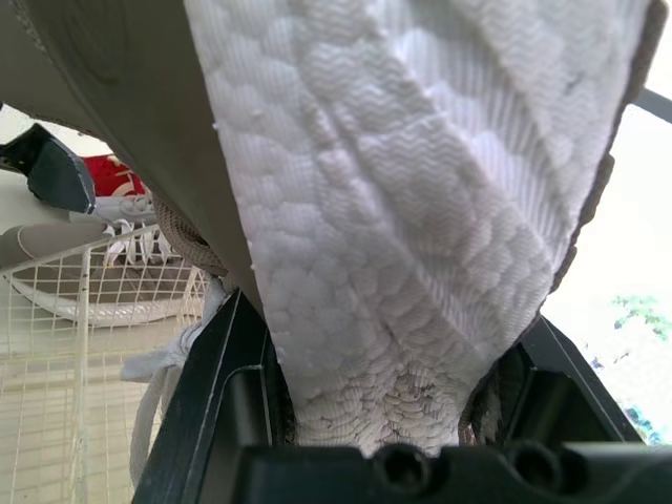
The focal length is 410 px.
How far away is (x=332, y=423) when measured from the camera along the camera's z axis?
0.069 meters

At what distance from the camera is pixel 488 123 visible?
0.195 ft

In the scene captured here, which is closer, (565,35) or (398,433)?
(565,35)

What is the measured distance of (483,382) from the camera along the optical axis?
0.233 feet

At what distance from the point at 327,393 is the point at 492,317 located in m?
0.028

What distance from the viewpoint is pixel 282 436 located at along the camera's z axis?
2.70 inches

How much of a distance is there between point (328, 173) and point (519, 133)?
0.029m

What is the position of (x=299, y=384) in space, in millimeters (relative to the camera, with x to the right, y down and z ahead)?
(-6, 21, 65)

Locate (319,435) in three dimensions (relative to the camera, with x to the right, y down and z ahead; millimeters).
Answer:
(-3, 32, 71)

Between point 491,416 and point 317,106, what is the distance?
0.059 meters

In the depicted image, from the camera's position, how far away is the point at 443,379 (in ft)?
0.219

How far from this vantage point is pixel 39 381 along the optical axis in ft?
1.126

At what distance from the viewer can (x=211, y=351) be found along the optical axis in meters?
0.065

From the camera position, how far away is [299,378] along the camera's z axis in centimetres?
6.4

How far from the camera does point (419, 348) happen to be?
0.203ft

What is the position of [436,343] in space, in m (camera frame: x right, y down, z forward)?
(0.015, 0.014, 0.062)

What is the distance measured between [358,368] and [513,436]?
0.028 m

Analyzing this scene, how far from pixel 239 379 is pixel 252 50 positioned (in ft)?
0.154

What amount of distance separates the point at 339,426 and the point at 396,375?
1.4cm
